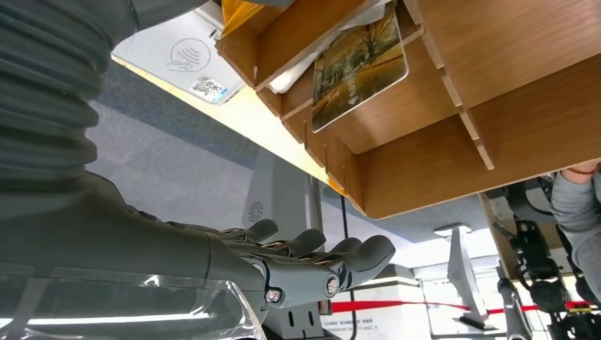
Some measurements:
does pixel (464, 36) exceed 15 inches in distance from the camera Nope.
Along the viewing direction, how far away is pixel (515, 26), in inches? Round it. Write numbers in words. Seven inches.
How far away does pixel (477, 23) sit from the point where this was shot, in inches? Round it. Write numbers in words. Seven inches.
